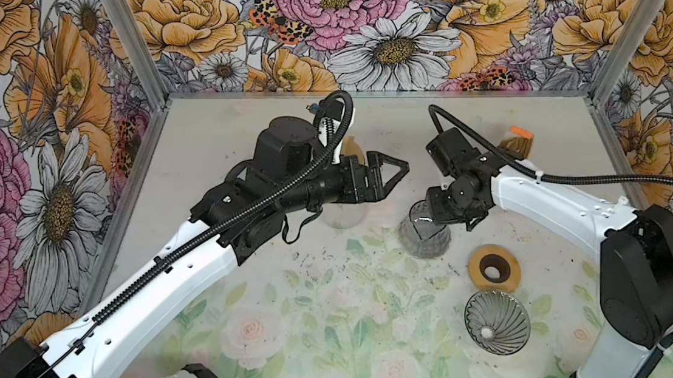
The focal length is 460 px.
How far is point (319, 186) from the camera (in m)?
0.601
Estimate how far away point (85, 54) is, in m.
0.961
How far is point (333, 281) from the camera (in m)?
0.913
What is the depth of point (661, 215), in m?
0.499
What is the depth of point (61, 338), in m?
0.414
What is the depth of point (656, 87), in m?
1.059
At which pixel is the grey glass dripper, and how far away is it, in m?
(497, 320), 0.829 m
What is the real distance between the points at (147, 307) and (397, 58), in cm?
89.7
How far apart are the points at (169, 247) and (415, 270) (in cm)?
55.9
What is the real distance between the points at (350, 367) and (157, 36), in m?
0.886
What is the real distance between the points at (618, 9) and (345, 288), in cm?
89.9
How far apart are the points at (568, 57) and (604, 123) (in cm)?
21.4
